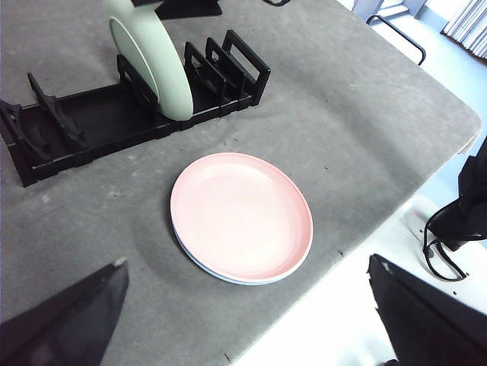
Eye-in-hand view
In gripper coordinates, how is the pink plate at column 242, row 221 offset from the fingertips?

0.011 m left, 0.149 m down and 0.330 m forward

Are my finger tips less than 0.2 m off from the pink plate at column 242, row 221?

No

